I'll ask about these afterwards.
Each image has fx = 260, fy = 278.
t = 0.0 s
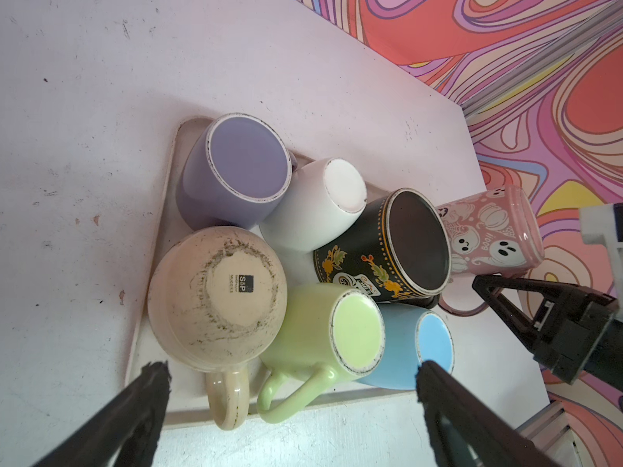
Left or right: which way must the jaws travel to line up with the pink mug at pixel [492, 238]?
right
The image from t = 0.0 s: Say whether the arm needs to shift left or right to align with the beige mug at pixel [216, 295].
left
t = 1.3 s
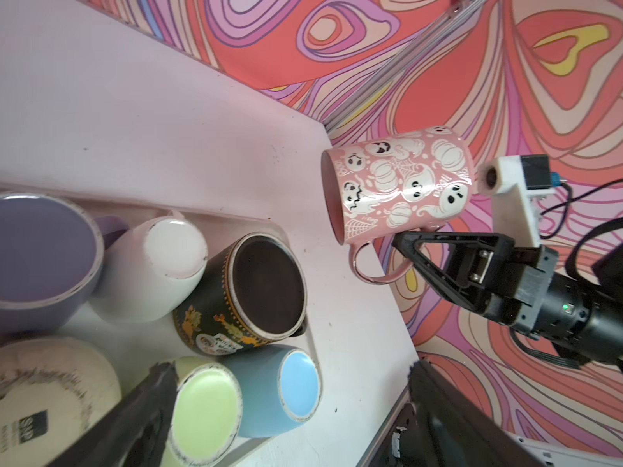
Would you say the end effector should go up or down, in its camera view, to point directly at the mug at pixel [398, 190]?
up
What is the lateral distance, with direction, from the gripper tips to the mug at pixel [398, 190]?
9.1 centimeters right
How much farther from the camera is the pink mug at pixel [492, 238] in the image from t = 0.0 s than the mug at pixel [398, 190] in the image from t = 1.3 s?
5.9 centimeters
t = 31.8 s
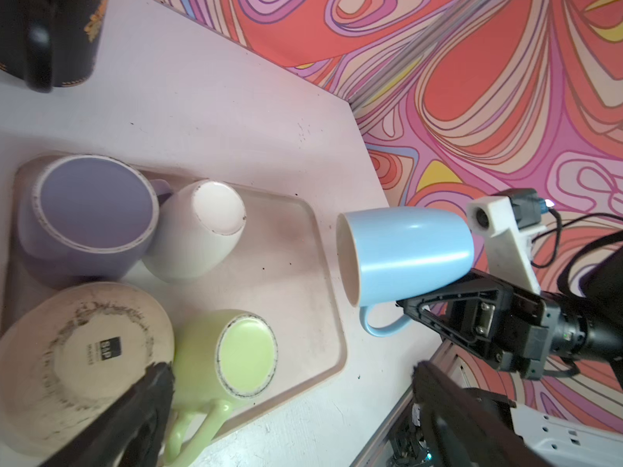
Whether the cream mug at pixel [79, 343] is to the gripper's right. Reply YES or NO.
NO
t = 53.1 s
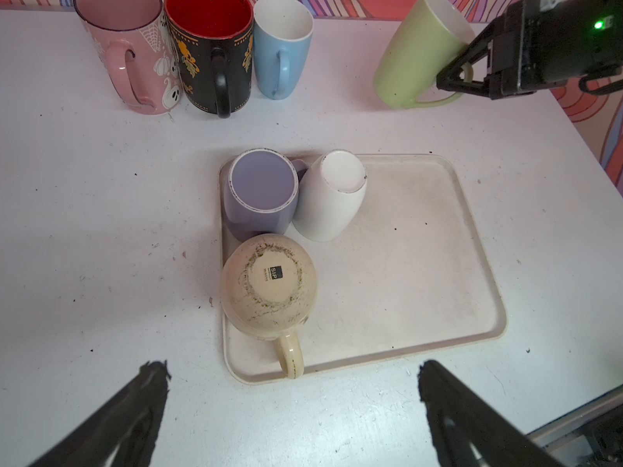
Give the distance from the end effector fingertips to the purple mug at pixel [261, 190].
20.0 centimeters
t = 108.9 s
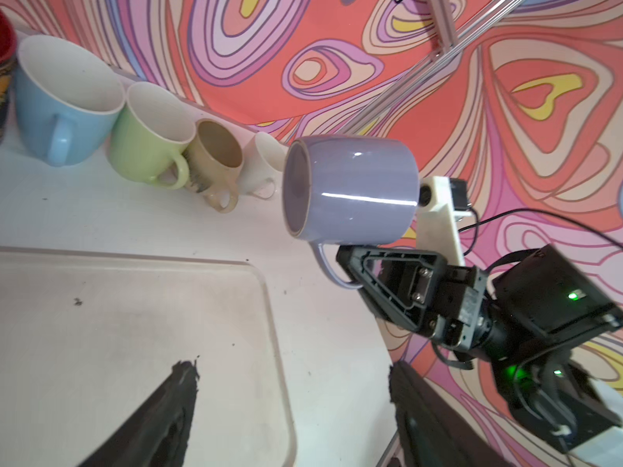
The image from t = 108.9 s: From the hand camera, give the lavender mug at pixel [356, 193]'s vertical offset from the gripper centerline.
2.6 centimeters up
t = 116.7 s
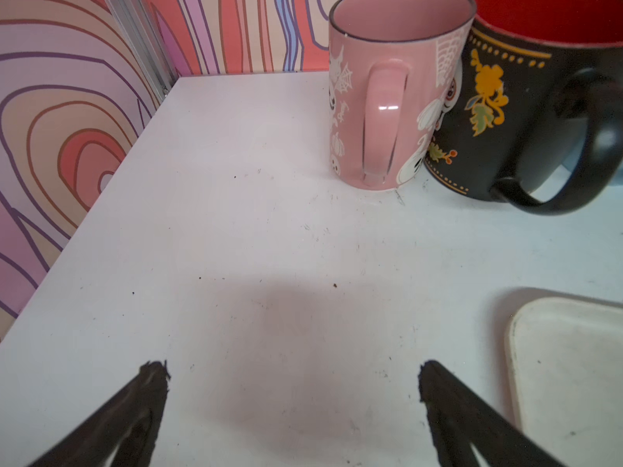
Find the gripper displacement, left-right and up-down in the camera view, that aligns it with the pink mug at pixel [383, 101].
4.7 centimeters right, 8.2 centimeters up
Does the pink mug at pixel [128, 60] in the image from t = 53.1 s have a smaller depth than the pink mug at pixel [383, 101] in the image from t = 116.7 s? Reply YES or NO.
NO
